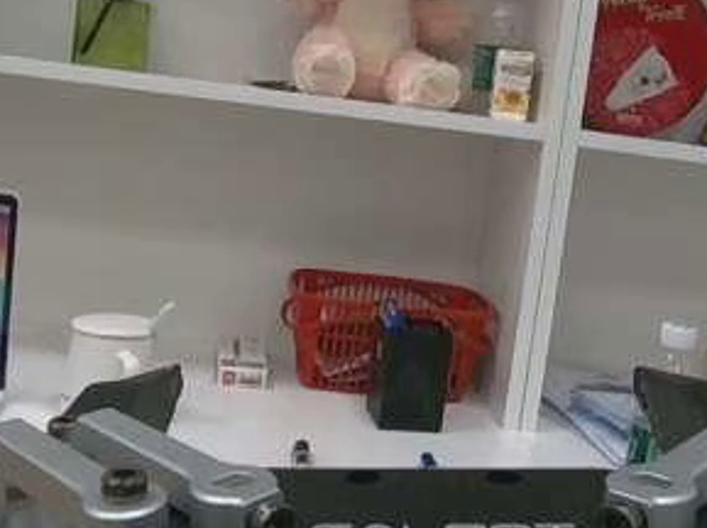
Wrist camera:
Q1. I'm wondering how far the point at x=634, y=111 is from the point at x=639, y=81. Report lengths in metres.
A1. 0.04 m

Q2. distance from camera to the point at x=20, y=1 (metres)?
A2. 1.20 m

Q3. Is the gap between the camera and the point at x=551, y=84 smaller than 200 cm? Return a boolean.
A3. true

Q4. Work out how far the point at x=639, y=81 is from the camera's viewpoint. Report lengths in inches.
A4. 47 in

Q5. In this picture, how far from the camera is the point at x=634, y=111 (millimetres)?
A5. 1210 mm

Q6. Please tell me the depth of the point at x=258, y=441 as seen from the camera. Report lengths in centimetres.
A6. 97 cm

